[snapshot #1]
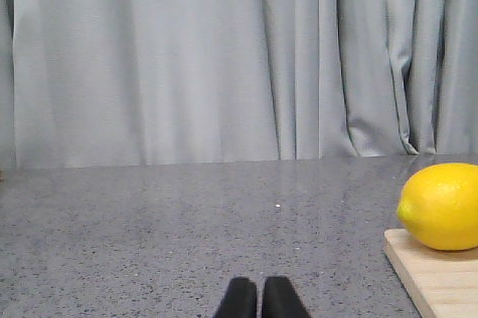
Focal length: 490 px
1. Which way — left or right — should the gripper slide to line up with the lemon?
right
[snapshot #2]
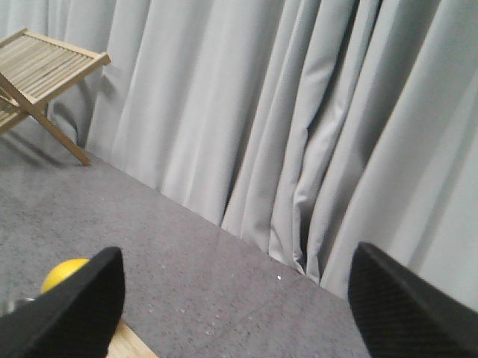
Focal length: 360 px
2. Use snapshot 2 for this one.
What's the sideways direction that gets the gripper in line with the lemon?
left
